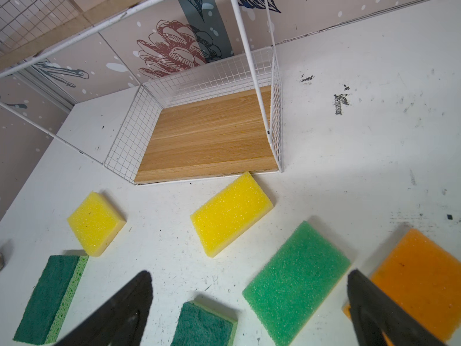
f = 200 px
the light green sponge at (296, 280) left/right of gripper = right
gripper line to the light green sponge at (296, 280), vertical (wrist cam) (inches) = 4.9 down
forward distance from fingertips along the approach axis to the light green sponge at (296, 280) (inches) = 3.4
